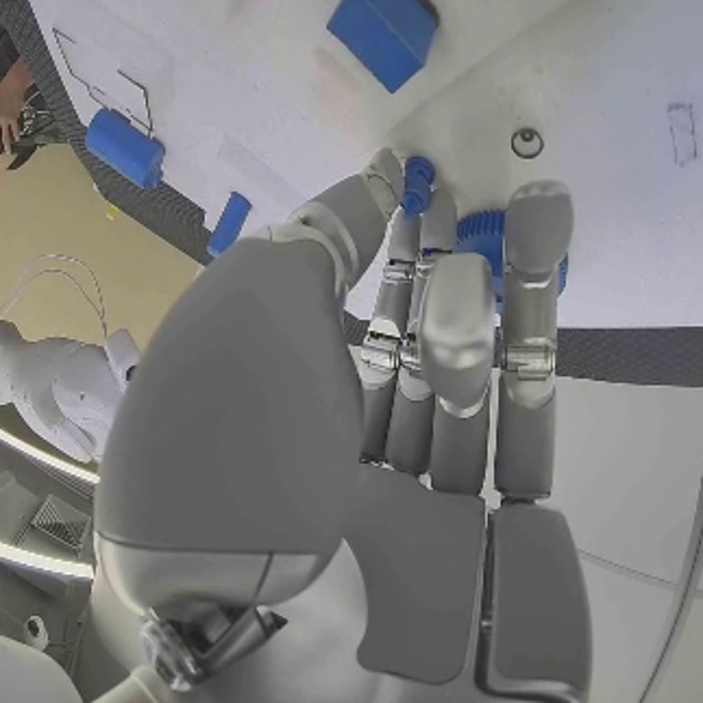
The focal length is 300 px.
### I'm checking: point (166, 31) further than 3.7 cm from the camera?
Yes

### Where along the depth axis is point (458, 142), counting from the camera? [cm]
~9.1 cm

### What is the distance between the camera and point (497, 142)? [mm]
~83 mm

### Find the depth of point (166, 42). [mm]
~86 mm

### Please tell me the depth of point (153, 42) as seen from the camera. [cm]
~8.5 cm

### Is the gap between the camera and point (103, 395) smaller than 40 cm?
Yes

